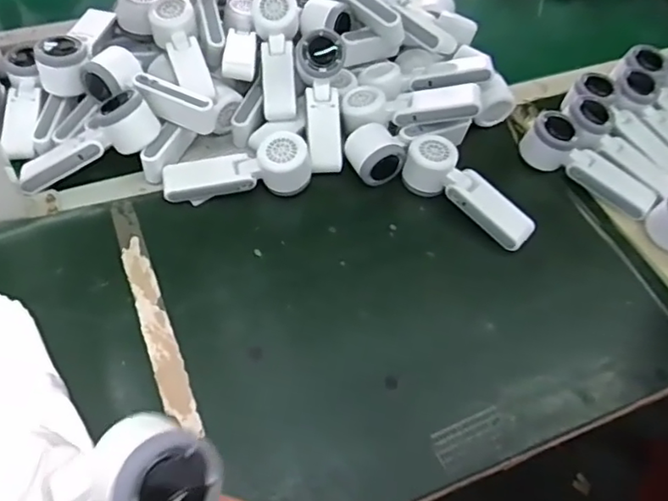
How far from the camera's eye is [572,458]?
126.4 centimetres

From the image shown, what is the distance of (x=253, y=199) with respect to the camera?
67.1 cm

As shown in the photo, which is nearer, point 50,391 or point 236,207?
point 50,391

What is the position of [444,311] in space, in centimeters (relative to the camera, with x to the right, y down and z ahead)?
(11.5, 6.3, 62.1)

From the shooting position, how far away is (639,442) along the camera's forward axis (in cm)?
109.9

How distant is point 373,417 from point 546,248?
0.291 m

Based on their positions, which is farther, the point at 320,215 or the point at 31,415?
the point at 320,215

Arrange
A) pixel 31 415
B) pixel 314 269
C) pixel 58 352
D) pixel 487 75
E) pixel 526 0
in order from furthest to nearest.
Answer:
pixel 526 0
pixel 487 75
pixel 314 269
pixel 58 352
pixel 31 415

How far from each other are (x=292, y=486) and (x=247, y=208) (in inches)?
11.91

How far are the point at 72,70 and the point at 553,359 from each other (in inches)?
24.43

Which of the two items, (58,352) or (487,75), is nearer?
(58,352)

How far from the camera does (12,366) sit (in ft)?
1.593

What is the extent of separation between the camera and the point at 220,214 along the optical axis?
2.133 ft

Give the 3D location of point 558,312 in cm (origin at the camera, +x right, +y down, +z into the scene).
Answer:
(23.9, 6.6, 64.2)

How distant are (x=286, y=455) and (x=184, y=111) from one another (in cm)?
38.8

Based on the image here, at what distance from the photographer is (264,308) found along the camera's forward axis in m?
0.589

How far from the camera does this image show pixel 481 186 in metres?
0.678

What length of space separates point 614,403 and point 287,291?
1.069 ft

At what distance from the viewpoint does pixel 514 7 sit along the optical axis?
108.2cm

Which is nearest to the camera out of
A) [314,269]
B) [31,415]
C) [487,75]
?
[31,415]

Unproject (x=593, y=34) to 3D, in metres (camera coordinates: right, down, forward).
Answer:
(0.518, -0.433, 1.185)

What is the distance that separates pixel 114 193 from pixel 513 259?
46.0 cm

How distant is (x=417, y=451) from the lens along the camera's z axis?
527mm
